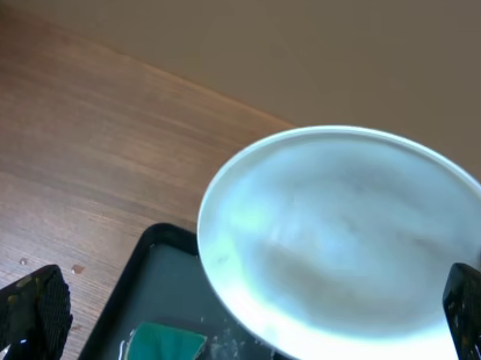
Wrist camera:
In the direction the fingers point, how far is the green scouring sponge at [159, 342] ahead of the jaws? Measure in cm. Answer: About 16.7 cm.
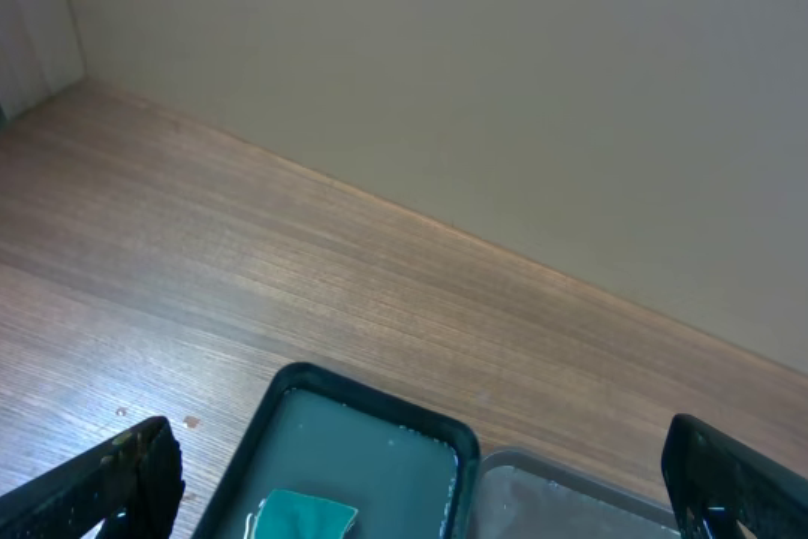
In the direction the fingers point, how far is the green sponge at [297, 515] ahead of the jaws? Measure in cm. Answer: About 16.7 cm.
